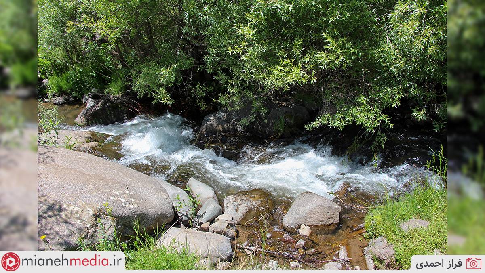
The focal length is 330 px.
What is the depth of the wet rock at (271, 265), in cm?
354.1
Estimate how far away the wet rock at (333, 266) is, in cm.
360.5
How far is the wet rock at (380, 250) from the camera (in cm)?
358.3
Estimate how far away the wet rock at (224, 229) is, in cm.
415.2
